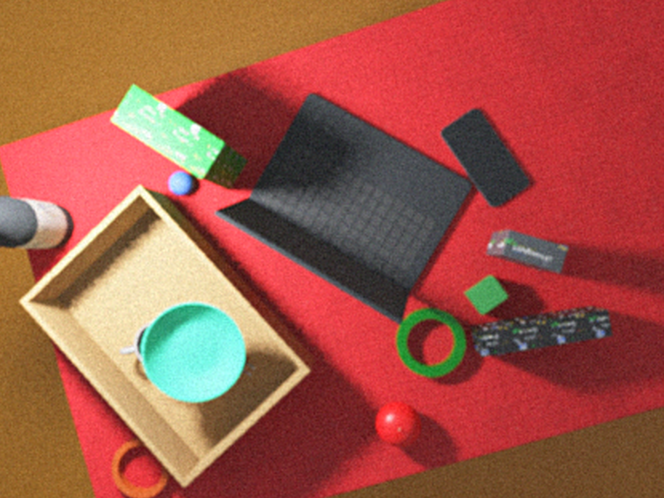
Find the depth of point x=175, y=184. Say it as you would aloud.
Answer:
Four feet.
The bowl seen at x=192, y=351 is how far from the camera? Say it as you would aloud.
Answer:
Four feet.
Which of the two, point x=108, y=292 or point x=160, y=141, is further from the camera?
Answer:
Point x=108, y=292.
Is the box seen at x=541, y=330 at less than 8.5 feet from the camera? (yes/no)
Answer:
Yes.
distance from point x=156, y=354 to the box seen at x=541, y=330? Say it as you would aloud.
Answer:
Two feet.
